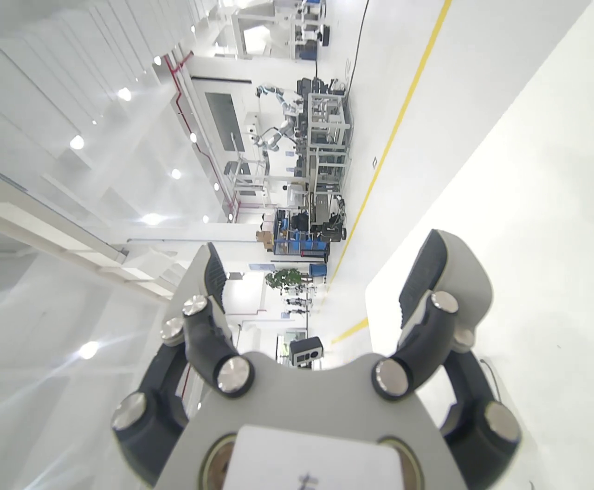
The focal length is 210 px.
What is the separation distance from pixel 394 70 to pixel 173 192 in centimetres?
584.5

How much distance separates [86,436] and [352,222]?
5771 mm

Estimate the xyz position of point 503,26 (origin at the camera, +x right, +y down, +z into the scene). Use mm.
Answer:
(936, -1005, 1016)

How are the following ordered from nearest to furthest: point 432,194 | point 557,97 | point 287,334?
1. point 557,97
2. point 432,194
3. point 287,334

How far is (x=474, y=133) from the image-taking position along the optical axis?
118.7 cm

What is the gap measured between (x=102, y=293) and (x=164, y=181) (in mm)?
2763

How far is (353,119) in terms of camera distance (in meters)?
3.75

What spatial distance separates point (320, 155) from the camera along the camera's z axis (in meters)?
3.88

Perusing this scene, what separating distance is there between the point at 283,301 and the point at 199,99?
6624 millimetres

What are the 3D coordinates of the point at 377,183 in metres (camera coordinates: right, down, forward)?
(0.796, -0.573, 2.624)

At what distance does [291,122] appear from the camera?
373.0cm

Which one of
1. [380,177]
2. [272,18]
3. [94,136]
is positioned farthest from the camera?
[272,18]

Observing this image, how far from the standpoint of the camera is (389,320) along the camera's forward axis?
609mm

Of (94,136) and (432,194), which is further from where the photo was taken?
(94,136)

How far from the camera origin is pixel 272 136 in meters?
3.77

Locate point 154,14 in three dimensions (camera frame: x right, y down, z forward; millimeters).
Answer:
(-2685, -3605, 3446)

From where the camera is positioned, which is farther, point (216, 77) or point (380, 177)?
point (216, 77)

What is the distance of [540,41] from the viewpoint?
85.7 cm

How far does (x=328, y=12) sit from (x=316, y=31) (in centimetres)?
54.3

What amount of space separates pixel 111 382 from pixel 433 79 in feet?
22.33

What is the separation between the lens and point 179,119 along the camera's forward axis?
17.342 feet

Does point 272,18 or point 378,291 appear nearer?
point 378,291

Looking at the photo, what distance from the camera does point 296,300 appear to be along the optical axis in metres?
6.98
